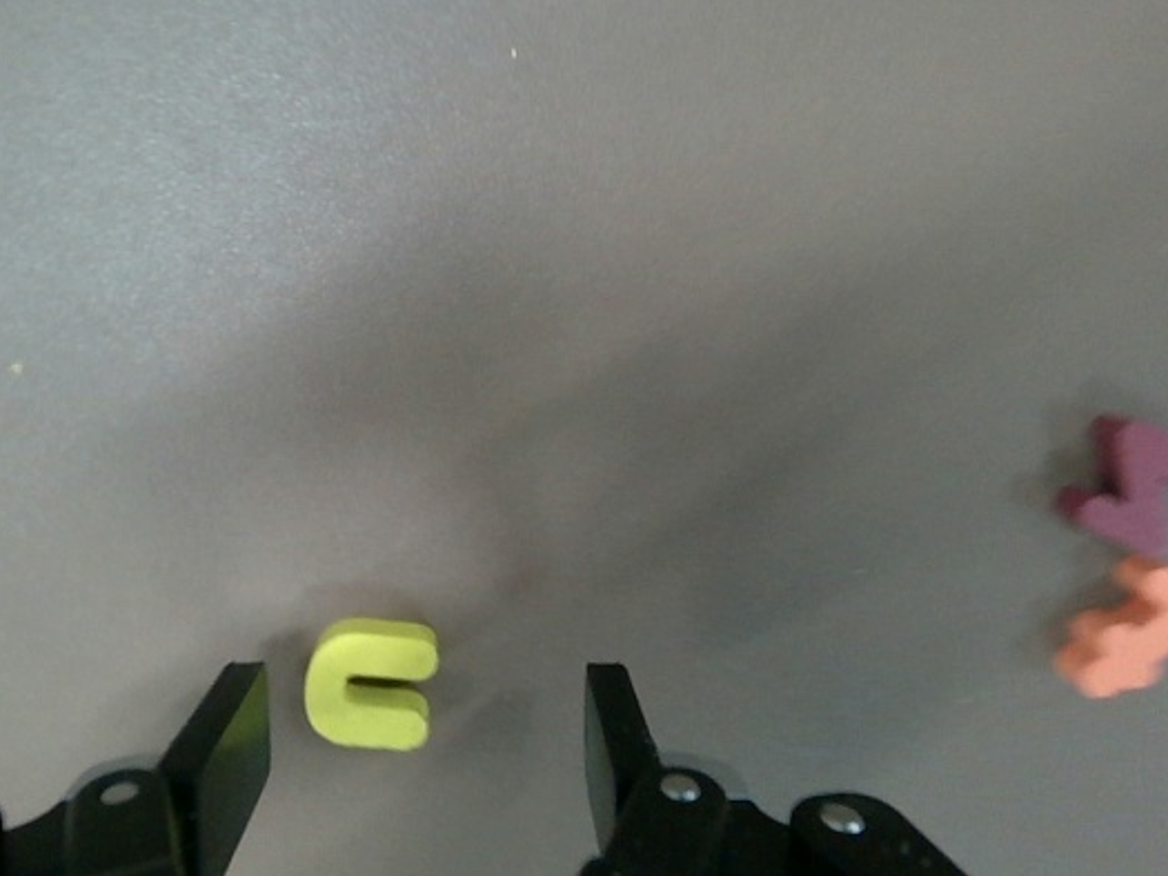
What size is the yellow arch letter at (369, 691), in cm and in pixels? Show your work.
True size ≈ 2.5 cm
Edges: (364, 747), (376, 618)
Size in pixels = √((376 - 364)² + (747 - 618)²) = 130 px
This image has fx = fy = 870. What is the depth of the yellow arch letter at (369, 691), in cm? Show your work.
Depth = focal length · true size / size in pixels = 870 · 2.5 / 130 = 16.7 cm
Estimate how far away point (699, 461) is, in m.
0.172
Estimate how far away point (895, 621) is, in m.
0.180
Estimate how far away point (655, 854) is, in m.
0.096
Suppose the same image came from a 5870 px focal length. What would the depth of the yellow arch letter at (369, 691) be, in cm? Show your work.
Depth = focal length · true size / size in pixels = 5870 · 2.5 / 130 = 112.9 cm
